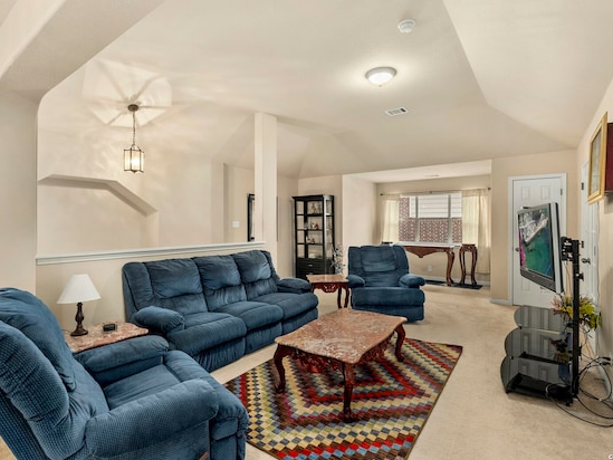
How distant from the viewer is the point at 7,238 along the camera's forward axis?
2059 millimetres

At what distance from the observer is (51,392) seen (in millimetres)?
1077

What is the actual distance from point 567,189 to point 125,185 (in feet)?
20.1

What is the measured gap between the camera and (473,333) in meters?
3.87

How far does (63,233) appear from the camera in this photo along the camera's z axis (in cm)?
428

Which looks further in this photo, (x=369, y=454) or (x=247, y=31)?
(x=247, y=31)

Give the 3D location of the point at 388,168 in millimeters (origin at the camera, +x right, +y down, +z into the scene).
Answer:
(1494, -1142, 6219)

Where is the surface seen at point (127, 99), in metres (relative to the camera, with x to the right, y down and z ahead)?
(-1.99, -1.44, 3.67)

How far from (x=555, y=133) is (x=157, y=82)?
188 inches

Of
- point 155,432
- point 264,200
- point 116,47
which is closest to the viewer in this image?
point 155,432

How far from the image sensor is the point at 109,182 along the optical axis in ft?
14.8

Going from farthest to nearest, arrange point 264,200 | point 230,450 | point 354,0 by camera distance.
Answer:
point 264,200 → point 354,0 → point 230,450

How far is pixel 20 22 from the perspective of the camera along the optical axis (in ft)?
5.48

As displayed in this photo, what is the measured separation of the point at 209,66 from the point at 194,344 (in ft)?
8.08

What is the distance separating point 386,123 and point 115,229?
14.2 feet

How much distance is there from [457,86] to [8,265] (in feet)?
14.3

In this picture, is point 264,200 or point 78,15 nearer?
point 78,15

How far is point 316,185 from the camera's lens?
23.3 ft

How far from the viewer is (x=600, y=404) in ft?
7.72

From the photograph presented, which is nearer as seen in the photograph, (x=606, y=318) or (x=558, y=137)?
(x=606, y=318)

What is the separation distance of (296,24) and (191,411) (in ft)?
8.33

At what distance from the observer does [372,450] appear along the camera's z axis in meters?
1.85

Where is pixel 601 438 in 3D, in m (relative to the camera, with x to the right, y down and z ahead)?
(1.71, 1.21, 1.99)
